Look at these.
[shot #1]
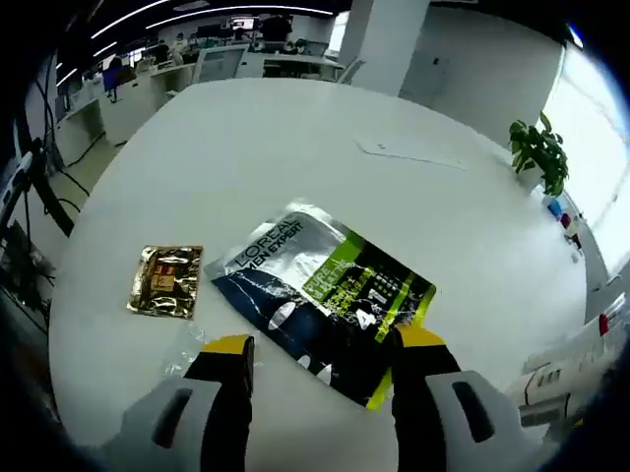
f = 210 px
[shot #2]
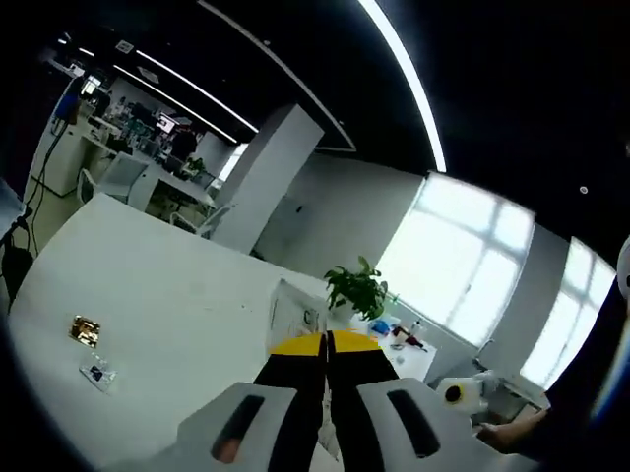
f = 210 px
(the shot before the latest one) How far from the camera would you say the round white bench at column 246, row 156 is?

approximately 24.9 centimetres

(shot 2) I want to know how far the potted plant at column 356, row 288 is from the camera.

approximately 105.1 centimetres

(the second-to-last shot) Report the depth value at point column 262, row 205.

approximately 20.1 centimetres

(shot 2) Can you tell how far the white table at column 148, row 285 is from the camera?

approximately 41.1 centimetres

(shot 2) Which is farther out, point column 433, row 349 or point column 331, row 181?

point column 331, row 181

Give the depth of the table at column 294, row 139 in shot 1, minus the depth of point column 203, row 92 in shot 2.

-307.8 centimetres

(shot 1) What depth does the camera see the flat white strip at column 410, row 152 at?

approximately 34.8 centimetres

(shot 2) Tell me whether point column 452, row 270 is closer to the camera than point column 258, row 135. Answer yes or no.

yes

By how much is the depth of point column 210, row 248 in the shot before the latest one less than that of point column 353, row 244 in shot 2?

281.4 centimetres

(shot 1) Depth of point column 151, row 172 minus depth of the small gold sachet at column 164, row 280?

approximately 7.6 centimetres

